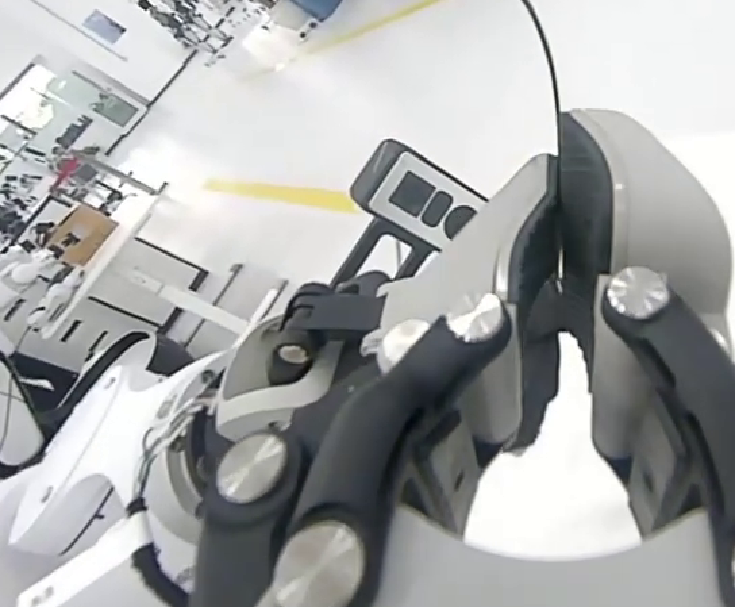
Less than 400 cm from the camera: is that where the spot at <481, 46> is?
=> yes
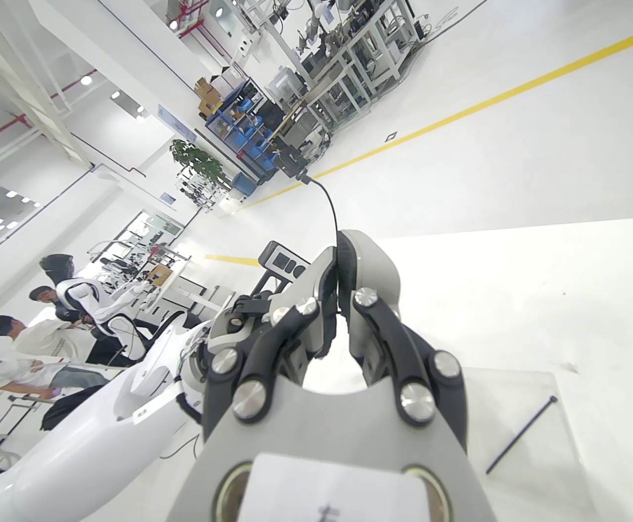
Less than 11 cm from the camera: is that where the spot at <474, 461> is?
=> no
